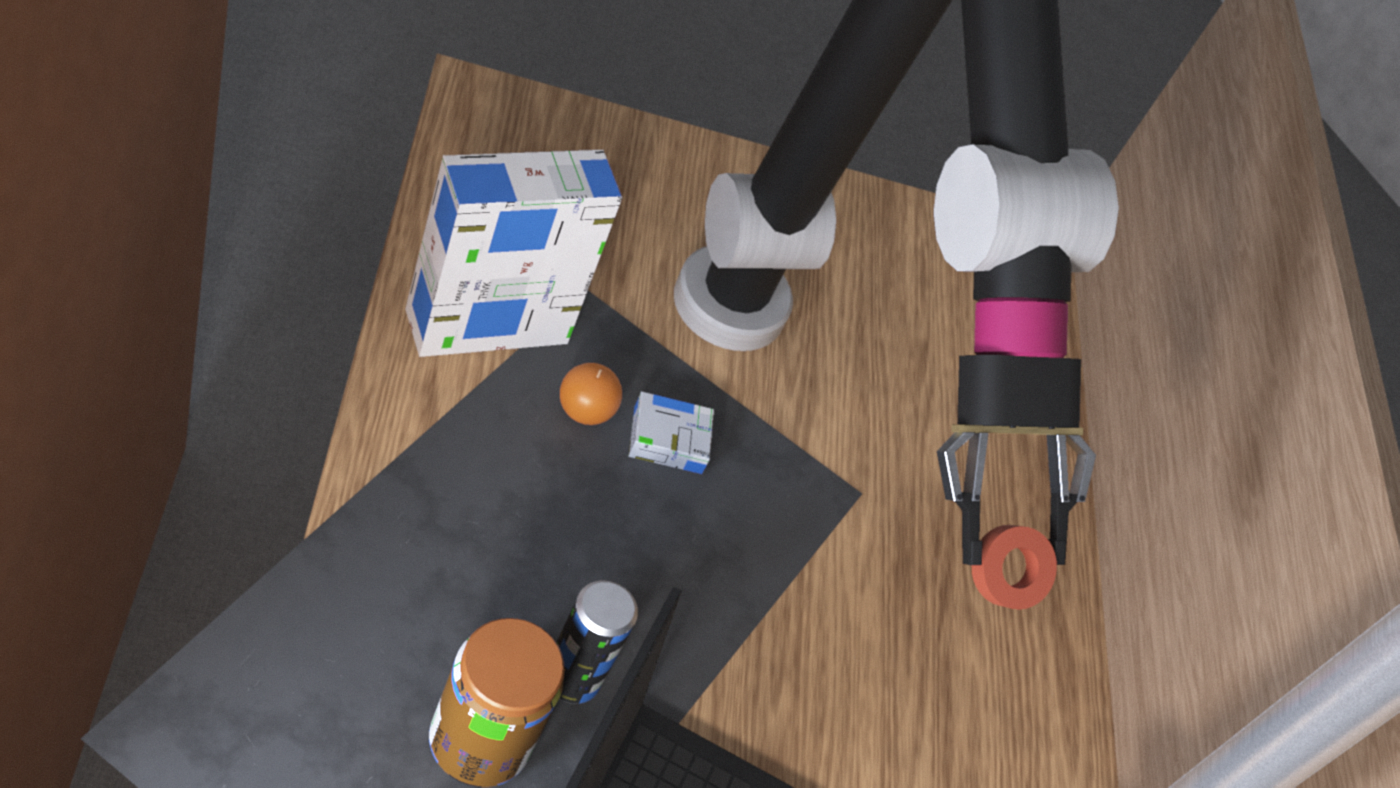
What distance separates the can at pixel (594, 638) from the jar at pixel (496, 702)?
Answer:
~0.12 meters
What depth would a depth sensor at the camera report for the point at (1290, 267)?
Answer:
~1.52 meters
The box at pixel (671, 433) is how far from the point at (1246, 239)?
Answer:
~0.59 meters
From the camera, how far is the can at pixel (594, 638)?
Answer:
~1.39 meters
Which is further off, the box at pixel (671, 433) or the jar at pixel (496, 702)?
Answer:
The box
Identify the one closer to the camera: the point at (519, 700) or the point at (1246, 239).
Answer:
The point at (519, 700)
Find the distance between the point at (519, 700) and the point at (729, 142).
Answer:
~0.88 meters
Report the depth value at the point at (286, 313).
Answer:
~2.80 meters
